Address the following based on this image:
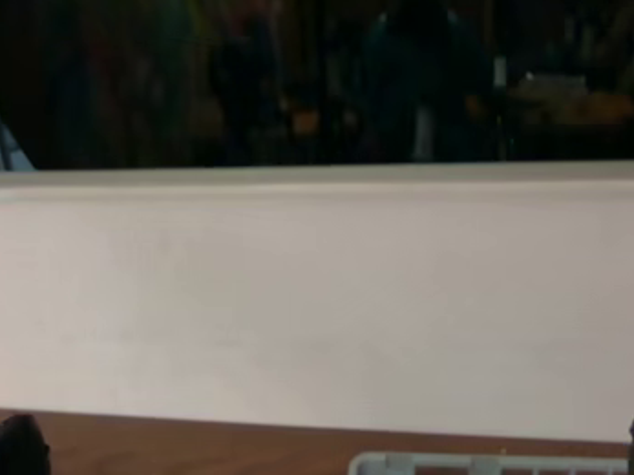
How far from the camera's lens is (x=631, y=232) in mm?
686

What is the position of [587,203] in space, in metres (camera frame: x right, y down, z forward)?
(0.314, -0.039, 0.682)

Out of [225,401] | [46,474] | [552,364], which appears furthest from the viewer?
[225,401]

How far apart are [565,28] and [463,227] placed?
249 millimetres

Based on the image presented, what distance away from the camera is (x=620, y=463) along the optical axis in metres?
0.650

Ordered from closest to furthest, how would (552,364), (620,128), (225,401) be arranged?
(620,128), (552,364), (225,401)

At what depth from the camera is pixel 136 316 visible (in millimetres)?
841

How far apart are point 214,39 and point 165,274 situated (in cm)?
31.4

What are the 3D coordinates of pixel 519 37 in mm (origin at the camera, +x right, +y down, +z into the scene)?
(229, -225, 666)

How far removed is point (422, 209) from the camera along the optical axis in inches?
28.18

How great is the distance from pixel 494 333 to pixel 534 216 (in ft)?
0.538

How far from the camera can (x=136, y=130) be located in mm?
790

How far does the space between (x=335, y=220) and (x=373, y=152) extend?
3.87 inches

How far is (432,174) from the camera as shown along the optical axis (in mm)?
713

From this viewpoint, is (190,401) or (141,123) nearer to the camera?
(141,123)

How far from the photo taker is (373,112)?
72.8 centimetres

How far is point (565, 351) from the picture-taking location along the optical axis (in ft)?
2.473

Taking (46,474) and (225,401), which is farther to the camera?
(225,401)

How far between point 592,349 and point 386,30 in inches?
18.65

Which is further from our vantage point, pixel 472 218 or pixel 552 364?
pixel 552 364

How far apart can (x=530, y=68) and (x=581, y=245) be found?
0.217m

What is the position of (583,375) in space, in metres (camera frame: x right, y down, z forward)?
(0.348, 0.180, 0.761)

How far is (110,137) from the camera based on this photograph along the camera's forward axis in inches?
31.52
